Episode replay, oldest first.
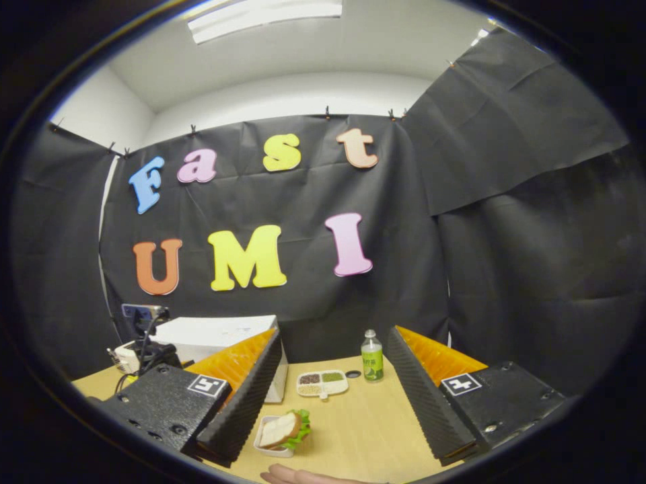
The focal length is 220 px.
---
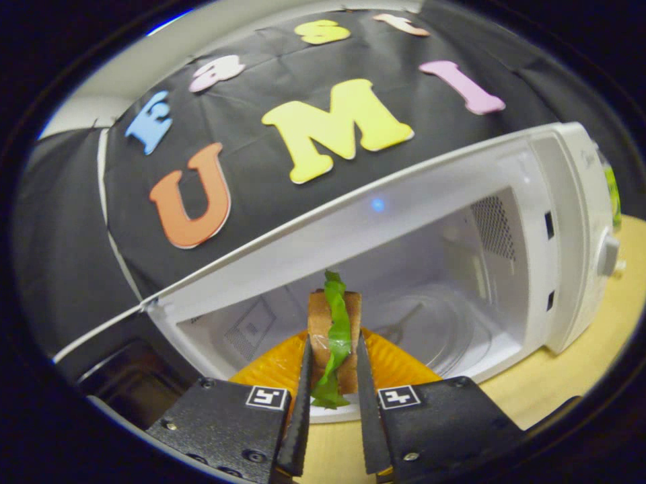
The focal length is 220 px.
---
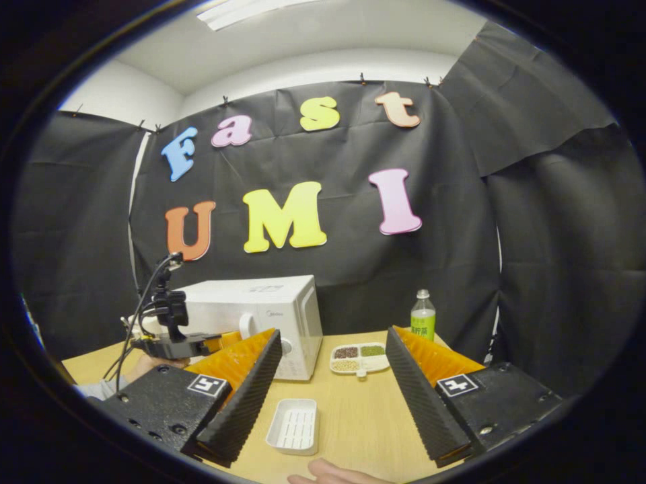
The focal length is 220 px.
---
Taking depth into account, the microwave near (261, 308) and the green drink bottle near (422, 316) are 38.1cm apart.
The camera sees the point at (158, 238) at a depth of 90.2cm.
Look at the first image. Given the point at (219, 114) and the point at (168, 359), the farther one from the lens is the point at (219, 114).
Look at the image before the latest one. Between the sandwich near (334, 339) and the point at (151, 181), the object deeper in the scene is the point at (151, 181).
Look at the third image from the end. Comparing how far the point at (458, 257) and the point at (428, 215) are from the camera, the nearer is the point at (458, 257).
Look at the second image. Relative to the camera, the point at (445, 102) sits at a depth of 42.6cm.
